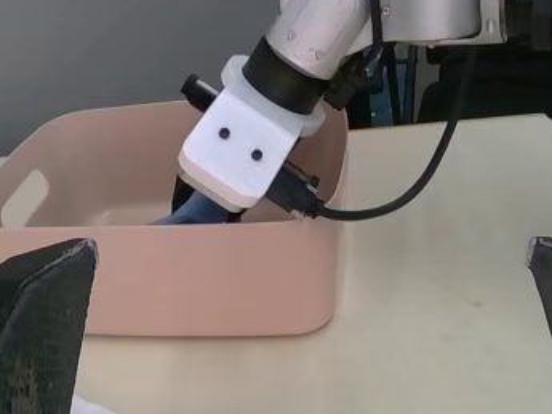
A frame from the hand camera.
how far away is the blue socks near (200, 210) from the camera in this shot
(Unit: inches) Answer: 14.1 inches
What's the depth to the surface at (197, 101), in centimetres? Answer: 33.5 centimetres
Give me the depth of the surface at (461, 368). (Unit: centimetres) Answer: 35.8 centimetres
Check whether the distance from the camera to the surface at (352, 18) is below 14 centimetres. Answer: no
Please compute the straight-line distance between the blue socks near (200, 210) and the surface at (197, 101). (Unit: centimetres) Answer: 6.2 centimetres
